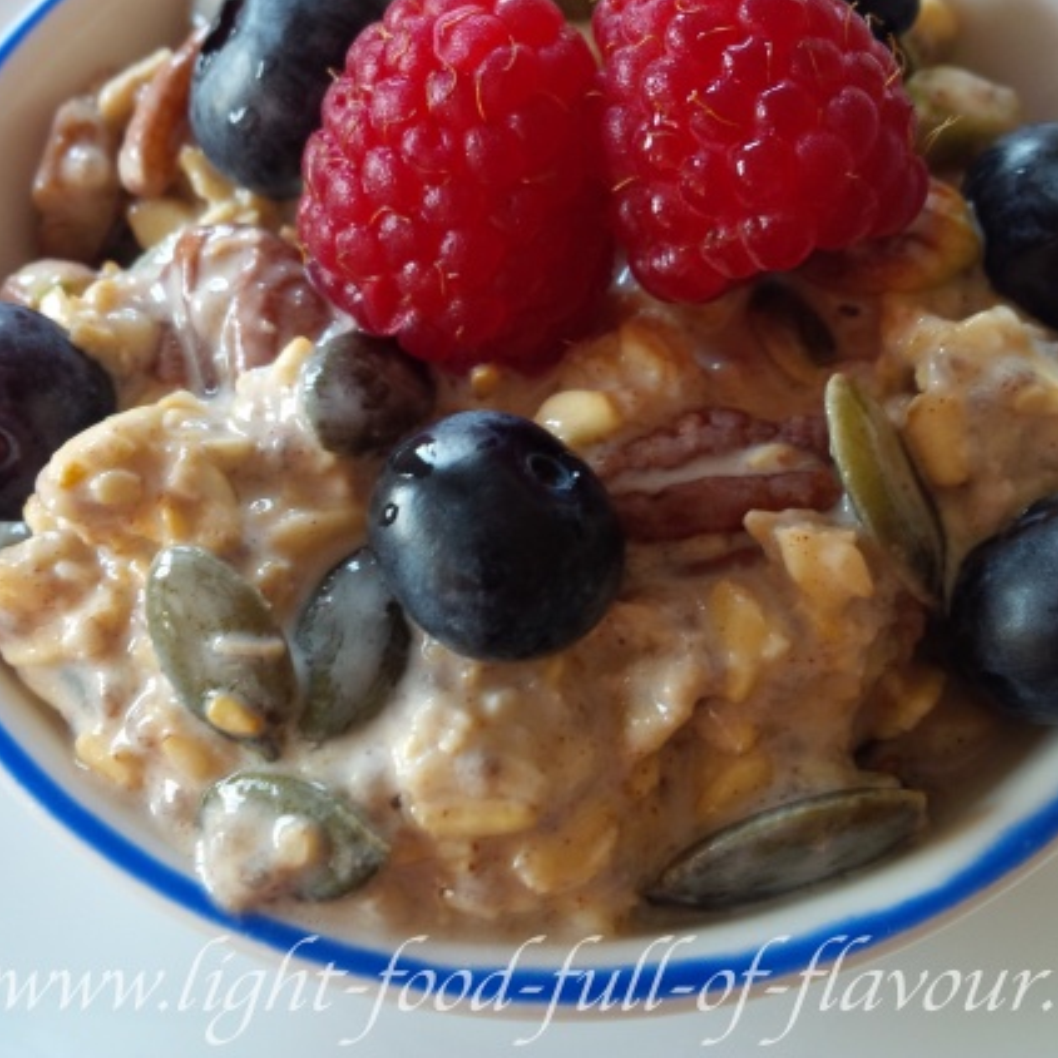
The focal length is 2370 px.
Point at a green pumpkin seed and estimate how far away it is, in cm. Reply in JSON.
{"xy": [790, 848], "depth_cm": 14.2}
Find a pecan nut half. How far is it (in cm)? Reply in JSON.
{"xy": [718, 472], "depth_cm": 14.9}
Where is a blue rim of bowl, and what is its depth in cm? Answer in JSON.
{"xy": [670, 971], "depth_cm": 13.6}
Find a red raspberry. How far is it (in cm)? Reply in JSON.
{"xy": [460, 179], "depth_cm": 14.3}
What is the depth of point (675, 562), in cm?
14.8
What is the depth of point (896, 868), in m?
0.14
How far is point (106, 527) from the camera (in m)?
0.15
